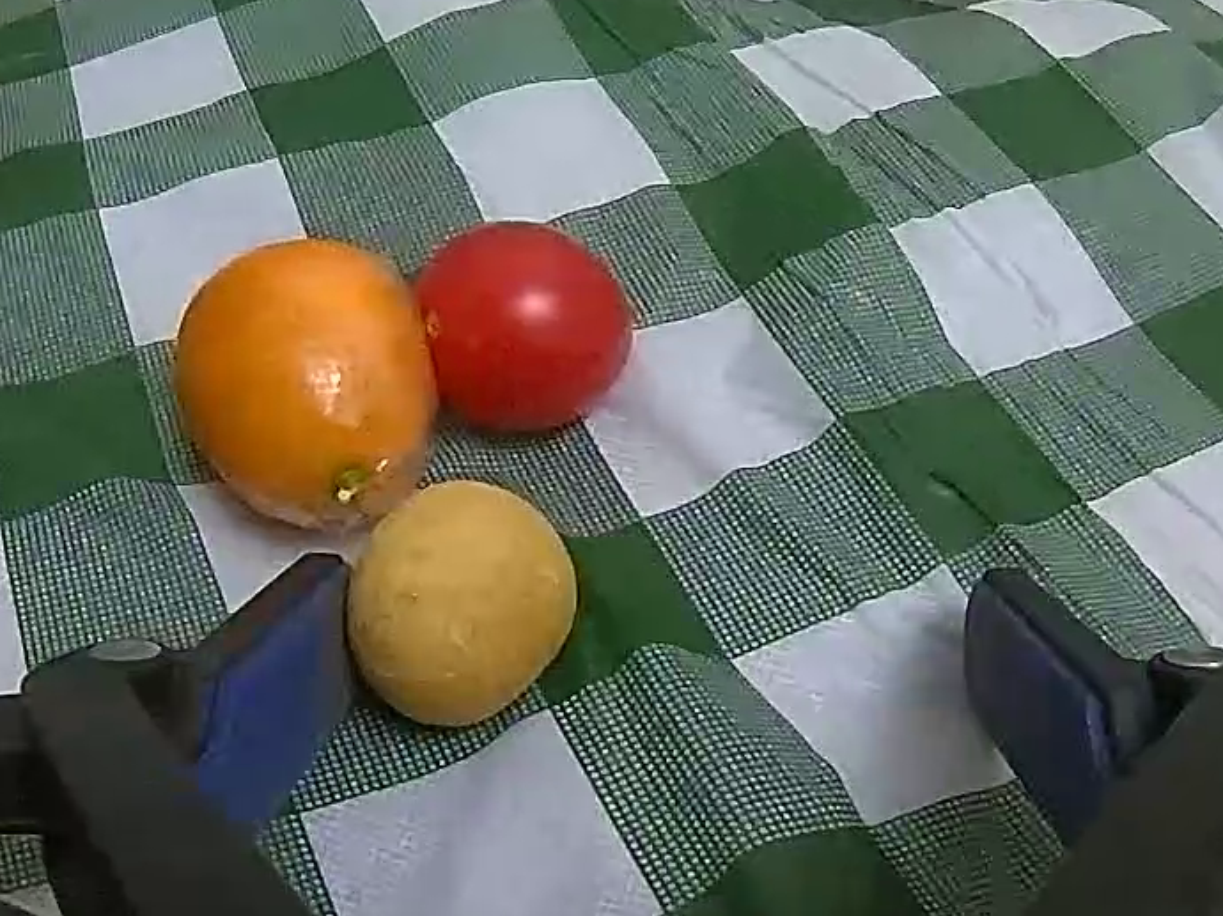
The red tomato @ (527, 325), as compared with the large orange @ (305, 378), is found further to the right in the image.
With the red tomato @ (527, 325) as the reference, the green checked cloth @ (1215, 333) lies to the right in the picture.
In this picture, the yellow-brown round fruit @ (465, 603) is positioned, with respect to the green checked cloth @ (1215, 333), to the left.
